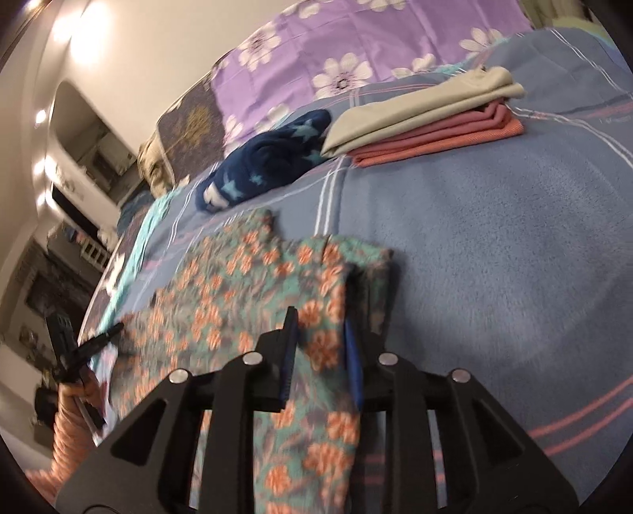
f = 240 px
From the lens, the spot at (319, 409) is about 114 mm away.
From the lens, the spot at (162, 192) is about 1219 mm away.
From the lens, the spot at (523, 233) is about 108 mm away.
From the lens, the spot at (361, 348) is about 88 mm away.
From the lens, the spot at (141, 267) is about 633 mm away.
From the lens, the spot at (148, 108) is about 1109 mm away.
